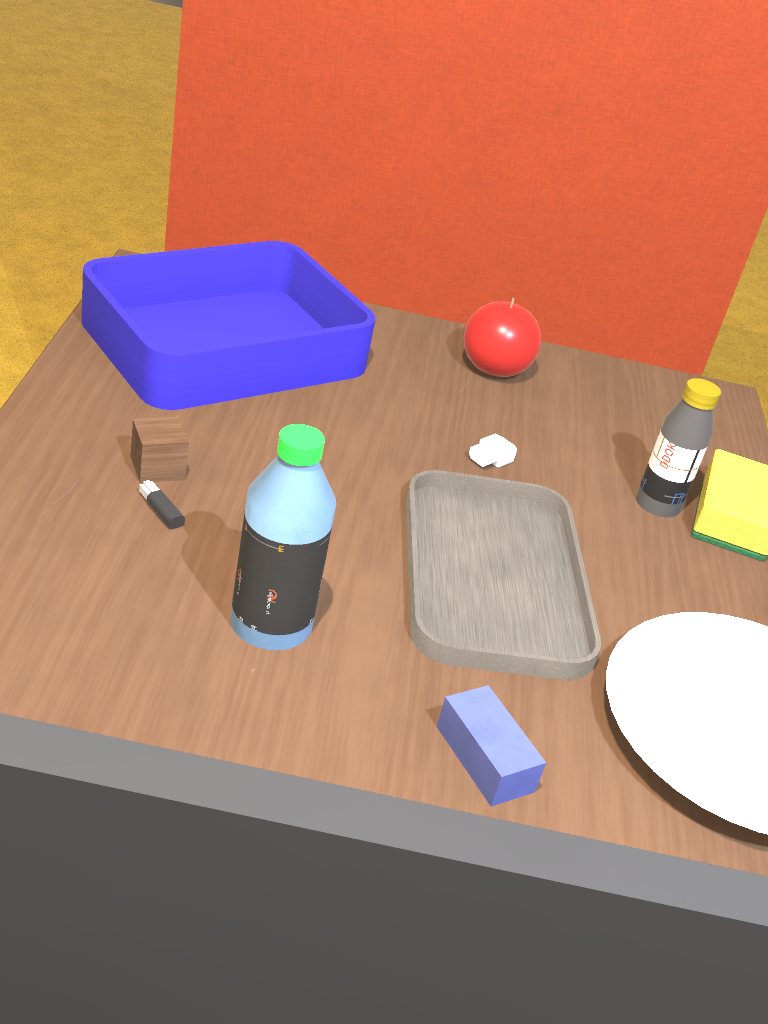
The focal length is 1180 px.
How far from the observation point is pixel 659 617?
36.36 inches

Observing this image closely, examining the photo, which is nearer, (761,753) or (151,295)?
(761,753)

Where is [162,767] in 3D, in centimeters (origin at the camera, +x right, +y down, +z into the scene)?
(-7.2, 8.3, 38.2)

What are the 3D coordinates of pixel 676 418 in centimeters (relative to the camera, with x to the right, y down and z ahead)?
(25.5, -8.1, 102.9)

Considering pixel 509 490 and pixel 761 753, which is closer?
pixel 761 753

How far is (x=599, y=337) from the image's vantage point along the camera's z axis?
5.218 feet

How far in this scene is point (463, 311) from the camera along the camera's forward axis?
159.1cm

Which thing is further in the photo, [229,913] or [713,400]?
[713,400]

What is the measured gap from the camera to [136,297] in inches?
47.10

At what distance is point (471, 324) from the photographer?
1.200 metres

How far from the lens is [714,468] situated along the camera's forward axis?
108.8 cm

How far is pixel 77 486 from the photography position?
0.959m

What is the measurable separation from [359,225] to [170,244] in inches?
10.18

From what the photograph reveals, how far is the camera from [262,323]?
4.013ft

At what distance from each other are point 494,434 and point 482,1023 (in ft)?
2.398

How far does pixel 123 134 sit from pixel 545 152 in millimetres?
2851

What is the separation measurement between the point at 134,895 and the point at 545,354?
0.970m
